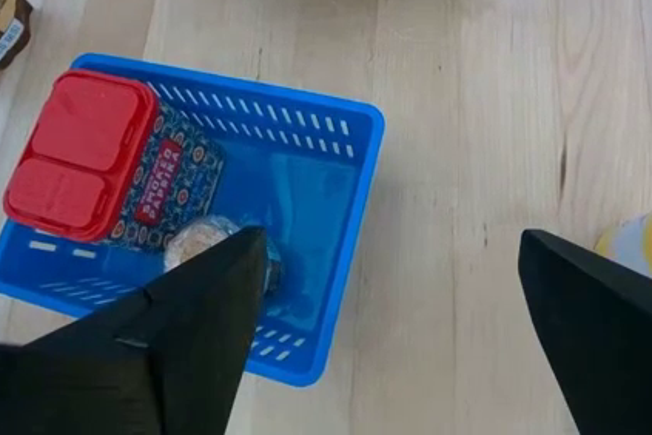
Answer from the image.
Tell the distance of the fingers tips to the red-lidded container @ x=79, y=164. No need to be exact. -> Around 14 centimetres, I'd say.
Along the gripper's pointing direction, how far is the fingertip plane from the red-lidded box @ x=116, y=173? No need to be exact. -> 8 centimetres more.
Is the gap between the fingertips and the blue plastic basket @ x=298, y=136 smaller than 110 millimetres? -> nope
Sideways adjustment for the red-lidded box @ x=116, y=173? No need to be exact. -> 10 centimetres to the left, roughly.
